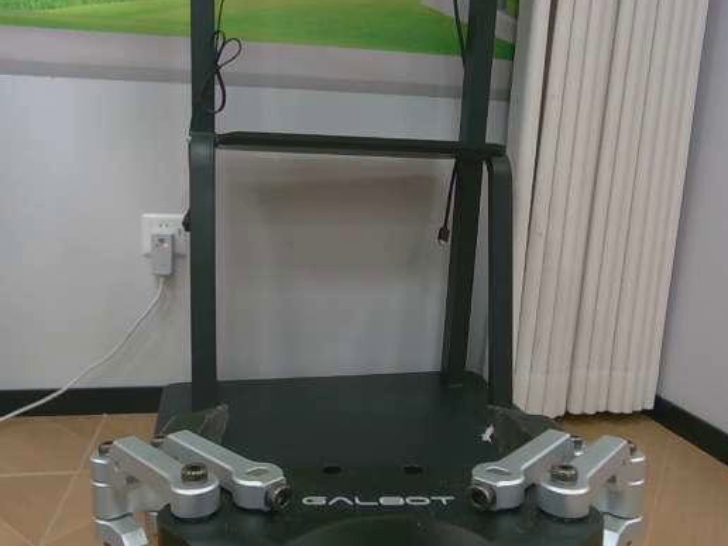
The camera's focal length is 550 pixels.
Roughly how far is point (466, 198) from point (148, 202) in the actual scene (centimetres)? about 64.9 cm
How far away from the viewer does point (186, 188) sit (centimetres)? about 112.1 cm
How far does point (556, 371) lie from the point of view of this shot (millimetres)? about 1212 mm
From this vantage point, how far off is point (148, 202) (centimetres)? about 110.8 cm
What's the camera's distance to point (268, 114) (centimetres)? about 113.0 cm
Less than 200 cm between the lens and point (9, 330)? yes
